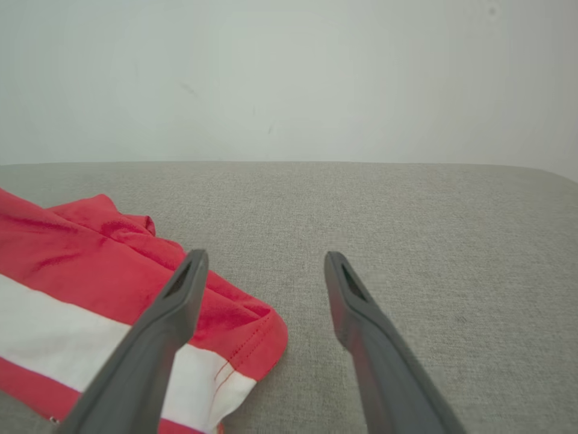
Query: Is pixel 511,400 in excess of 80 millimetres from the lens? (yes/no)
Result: Yes.
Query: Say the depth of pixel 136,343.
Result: 64 millimetres.
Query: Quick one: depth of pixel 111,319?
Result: 151 millimetres.
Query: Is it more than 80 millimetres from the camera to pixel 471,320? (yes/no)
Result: Yes.
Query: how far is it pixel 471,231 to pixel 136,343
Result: 281 millimetres.
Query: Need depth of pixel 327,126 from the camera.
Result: 602 millimetres.
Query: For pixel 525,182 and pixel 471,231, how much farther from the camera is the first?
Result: 104 millimetres.
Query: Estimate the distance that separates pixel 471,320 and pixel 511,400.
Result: 47 millimetres.
